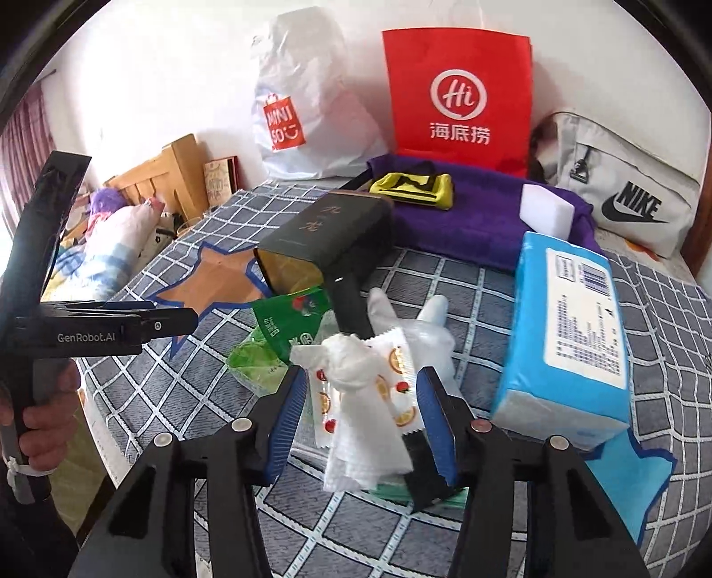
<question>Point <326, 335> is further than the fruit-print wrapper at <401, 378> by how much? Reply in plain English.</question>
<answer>That's about 3.1 centimeters.</answer>
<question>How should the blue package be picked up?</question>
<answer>Grip it gently by its sides so the soft packaging isn't crushed or torn.</answer>
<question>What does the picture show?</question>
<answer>A black gripper with blue-tipped fingers reaches over a table with a checked cloth, cluttered with packets, wrappers, bags and a blue package.</answer>
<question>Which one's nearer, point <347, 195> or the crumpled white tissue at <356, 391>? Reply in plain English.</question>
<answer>the crumpled white tissue at <356, 391></answer>
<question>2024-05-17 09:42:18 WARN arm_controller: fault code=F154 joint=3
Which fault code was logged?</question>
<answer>The logged fault code is F154.</answer>
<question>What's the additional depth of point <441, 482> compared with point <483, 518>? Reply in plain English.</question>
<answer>About 8.3 centimeters.</answer>
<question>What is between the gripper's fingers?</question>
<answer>A crumpled white tissue</answer>
